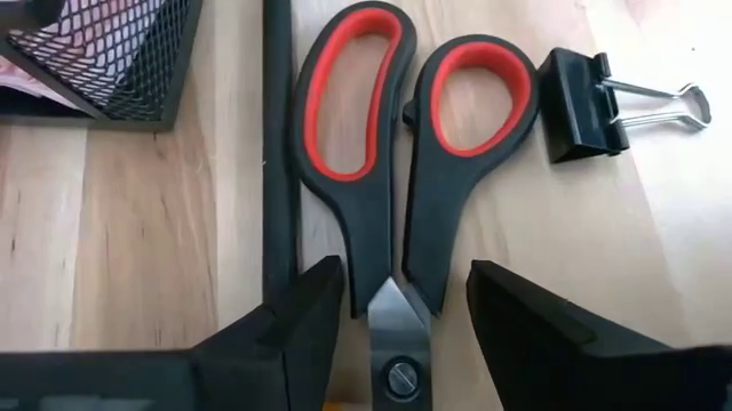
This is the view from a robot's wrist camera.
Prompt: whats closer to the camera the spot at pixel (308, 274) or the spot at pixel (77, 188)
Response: The spot at pixel (308, 274).

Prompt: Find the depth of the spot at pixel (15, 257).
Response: 0.107m.

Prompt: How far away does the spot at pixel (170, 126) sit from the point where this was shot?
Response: 0.116m.

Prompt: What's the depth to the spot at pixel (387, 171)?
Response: 0.104m.

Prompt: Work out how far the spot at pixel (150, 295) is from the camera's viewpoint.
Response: 0.104m.

